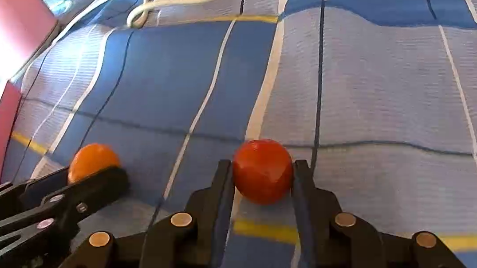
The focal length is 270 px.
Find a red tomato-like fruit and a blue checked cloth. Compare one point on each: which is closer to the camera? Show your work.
Red tomato-like fruit: pixel (262, 162), depth ≈ 11.4 cm
Blue checked cloth: pixel (446, 90), depth ≈ 13.8 cm
Comparison: 11.4 < 13.8
Answer: red tomato-like fruit
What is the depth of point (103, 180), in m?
0.121
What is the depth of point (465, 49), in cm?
15.1
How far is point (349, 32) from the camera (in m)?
0.172
